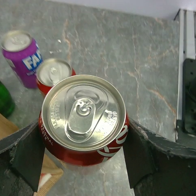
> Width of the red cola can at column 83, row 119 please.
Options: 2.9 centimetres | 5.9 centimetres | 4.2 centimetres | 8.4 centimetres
5.9 centimetres
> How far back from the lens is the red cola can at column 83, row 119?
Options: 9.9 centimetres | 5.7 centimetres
9.9 centimetres
